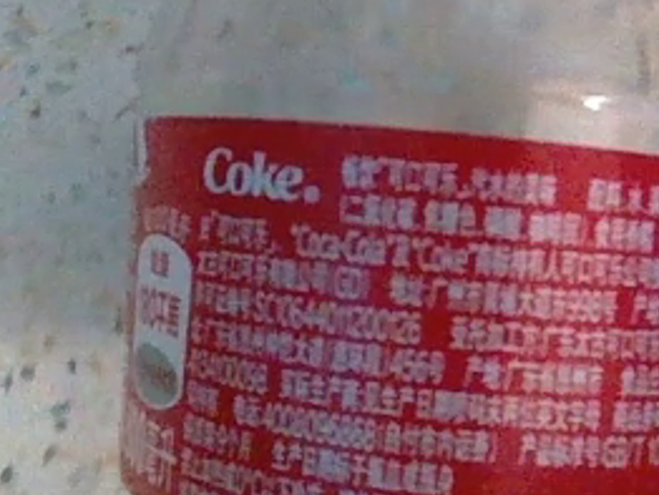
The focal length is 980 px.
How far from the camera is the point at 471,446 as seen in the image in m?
0.064

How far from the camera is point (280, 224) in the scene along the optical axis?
0.216 feet

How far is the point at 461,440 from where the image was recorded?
64mm

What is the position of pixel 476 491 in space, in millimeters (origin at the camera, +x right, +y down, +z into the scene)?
(10, 16, 64)

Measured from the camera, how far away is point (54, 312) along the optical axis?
129 mm

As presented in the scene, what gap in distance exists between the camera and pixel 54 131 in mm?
127

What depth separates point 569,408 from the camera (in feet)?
0.211

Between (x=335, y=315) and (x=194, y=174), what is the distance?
15 millimetres

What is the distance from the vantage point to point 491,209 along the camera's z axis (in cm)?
6.2

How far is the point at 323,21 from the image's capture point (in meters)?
0.067

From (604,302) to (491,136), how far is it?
0.044 ft

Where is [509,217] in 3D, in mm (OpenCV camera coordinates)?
(11, -2, 62)

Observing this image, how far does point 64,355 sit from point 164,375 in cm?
6.1

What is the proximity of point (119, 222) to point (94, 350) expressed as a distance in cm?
1.7

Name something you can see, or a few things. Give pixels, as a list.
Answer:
- clear Coke bottle [459,348]
